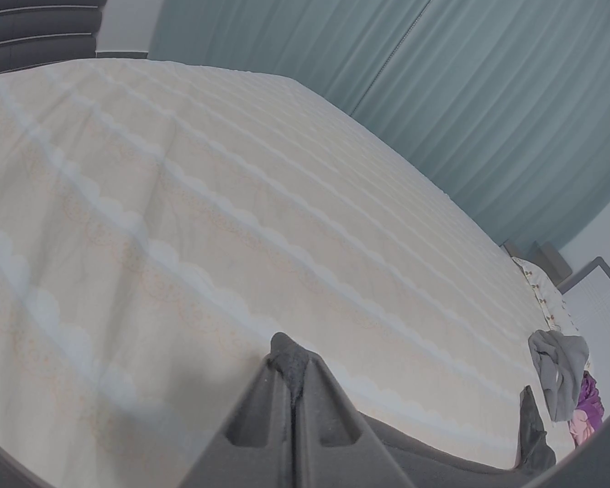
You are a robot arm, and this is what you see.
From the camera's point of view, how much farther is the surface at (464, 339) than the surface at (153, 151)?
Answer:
Something like 7.8 cm.
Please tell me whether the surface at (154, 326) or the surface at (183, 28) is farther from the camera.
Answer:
The surface at (183, 28) lies farther out.
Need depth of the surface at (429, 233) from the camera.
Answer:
46.0 cm or so.
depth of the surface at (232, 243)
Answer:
Depth: 17.9 cm.
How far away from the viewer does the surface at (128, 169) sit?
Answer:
Its depth is about 16.5 cm.
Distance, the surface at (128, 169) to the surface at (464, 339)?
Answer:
It's about 42.3 cm.
